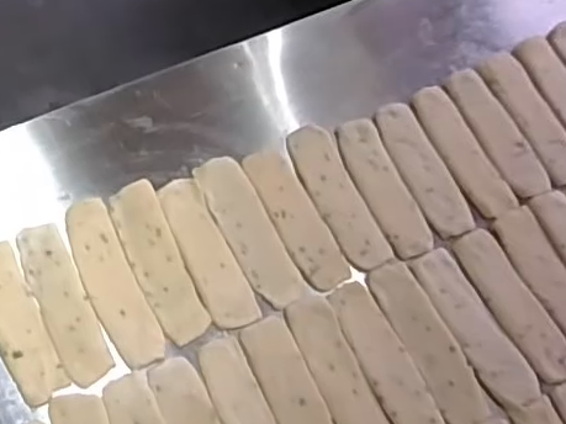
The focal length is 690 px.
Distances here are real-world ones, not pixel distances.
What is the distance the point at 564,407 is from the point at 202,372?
1.298 feet

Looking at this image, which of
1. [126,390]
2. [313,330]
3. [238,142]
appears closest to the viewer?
[126,390]

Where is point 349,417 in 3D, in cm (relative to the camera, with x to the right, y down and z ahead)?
(7.0, 22.1, 74.8)

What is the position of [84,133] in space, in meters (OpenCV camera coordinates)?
(-0.249, -0.100, 0.848)

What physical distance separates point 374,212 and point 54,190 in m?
0.388

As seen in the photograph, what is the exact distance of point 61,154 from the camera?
2.704ft

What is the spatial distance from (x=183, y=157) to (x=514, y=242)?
0.414 metres

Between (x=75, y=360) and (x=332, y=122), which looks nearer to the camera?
(x=75, y=360)

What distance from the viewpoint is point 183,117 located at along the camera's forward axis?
0.888 m

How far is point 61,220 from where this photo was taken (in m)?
0.781

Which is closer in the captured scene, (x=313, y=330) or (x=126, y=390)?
(x=126, y=390)

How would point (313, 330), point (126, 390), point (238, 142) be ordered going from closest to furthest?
point (126, 390) < point (313, 330) < point (238, 142)

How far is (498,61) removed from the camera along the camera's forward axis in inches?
39.89

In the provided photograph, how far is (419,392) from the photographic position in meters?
0.781

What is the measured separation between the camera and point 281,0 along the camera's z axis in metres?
2.063

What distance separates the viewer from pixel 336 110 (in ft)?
3.154

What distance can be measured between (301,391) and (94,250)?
0.925ft

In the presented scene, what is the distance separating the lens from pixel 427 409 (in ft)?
2.537

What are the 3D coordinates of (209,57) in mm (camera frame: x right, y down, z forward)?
(-104, -210, 963)

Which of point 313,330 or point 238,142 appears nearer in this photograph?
point 313,330

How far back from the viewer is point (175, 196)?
0.826 meters

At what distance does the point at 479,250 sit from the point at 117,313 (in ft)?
1.439

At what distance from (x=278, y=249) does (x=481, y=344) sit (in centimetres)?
25.1
